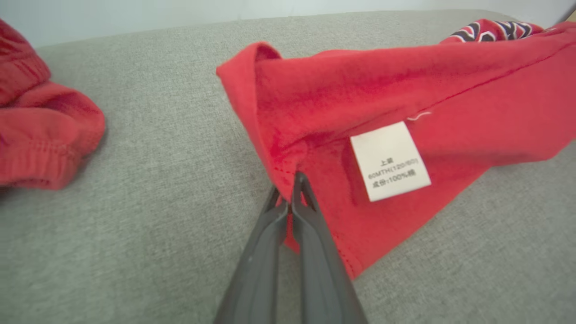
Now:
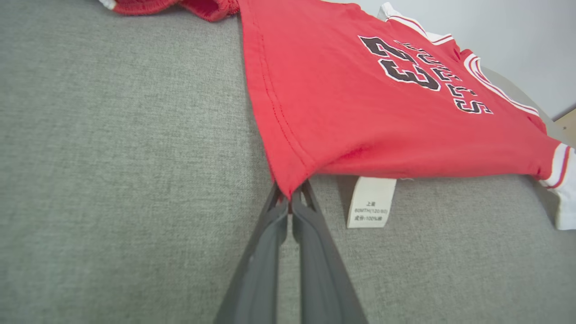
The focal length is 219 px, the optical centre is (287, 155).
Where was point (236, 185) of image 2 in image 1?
moved
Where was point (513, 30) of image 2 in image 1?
out of view
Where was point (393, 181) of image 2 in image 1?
moved
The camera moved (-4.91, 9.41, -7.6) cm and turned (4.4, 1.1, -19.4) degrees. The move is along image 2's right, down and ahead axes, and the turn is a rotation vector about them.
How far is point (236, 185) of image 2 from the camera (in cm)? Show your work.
In image 1: it moved, so can't triangulate
Depth by eye ≈ 11.0 cm
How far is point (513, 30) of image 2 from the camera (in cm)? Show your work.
In image 1: out of view, so can't triangulate
Depth by eye ≈ 59.6 cm
